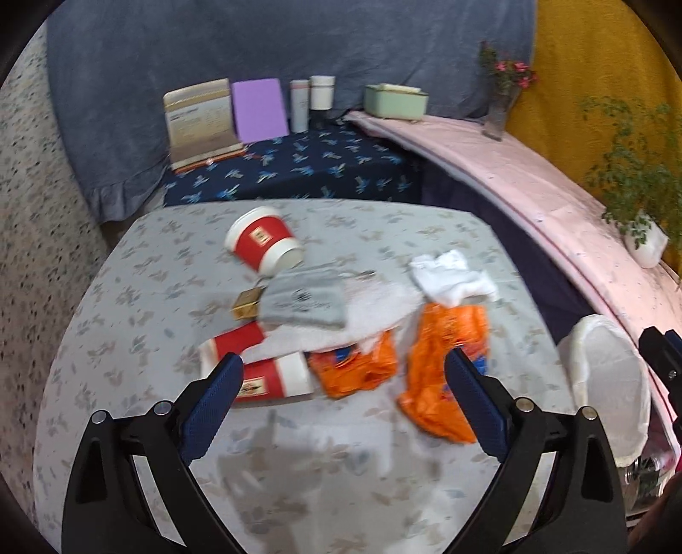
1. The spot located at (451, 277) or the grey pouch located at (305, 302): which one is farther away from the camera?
The spot located at (451, 277)
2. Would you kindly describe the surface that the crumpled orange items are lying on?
They are lying on a pale table surface with a leafy, floral pattern.
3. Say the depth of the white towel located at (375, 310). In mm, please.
236 mm
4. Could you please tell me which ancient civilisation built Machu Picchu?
Machu Picchu was built by the Inca civilisation.
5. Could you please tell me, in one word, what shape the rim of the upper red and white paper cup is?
Round
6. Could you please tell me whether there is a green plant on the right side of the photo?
Yes, there is a leafy green plant in a white pot on the right side.
